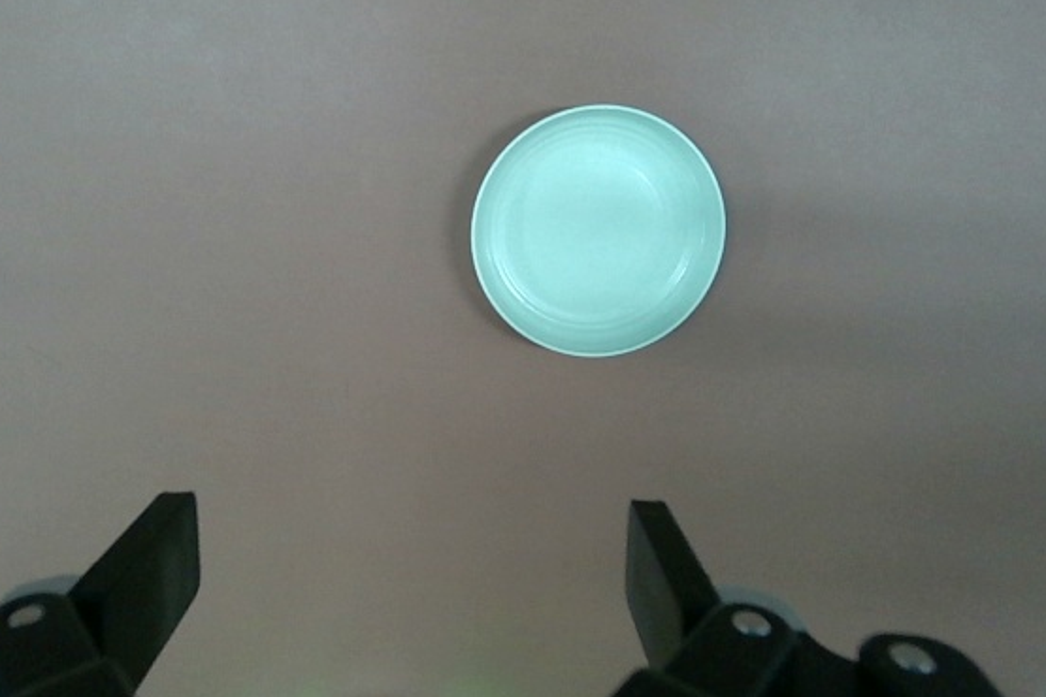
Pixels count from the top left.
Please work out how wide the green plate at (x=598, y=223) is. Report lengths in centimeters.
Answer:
19.8cm
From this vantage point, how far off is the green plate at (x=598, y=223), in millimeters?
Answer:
591mm
